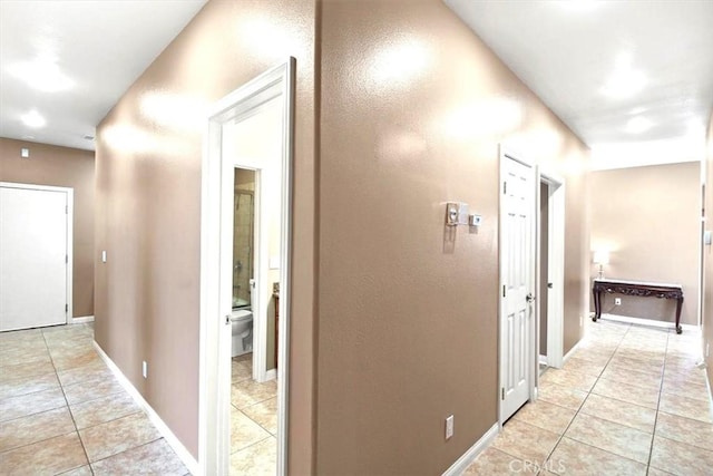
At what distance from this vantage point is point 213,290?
1.97m

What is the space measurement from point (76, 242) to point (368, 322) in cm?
586

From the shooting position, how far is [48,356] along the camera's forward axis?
405 centimetres

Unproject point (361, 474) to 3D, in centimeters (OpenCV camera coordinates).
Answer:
(2, 99, 150)

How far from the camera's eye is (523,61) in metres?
2.57

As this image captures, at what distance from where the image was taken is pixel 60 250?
5.31m

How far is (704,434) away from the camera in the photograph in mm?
2609

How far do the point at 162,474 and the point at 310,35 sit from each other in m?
2.45

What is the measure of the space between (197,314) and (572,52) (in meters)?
2.95

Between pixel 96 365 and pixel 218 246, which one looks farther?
pixel 96 365

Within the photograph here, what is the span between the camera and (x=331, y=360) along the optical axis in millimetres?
1362

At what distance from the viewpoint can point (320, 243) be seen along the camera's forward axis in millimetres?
1316

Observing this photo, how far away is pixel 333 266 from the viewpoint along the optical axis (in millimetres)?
1367

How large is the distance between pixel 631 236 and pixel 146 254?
7.05 m

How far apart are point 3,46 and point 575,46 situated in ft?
12.9

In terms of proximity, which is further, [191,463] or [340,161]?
[191,463]

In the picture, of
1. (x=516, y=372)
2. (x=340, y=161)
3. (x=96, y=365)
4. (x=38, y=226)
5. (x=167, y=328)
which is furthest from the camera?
(x=38, y=226)

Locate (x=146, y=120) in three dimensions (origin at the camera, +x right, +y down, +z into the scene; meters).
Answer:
(-1.62, -0.90, 2.78)

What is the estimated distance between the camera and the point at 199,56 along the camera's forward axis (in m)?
2.06

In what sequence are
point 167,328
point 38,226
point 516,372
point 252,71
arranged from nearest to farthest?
point 252,71
point 167,328
point 516,372
point 38,226

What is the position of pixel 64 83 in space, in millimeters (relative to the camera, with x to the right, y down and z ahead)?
(-2569, -1360, 3158)

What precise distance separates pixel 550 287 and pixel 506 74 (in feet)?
7.86

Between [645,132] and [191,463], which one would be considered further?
[645,132]
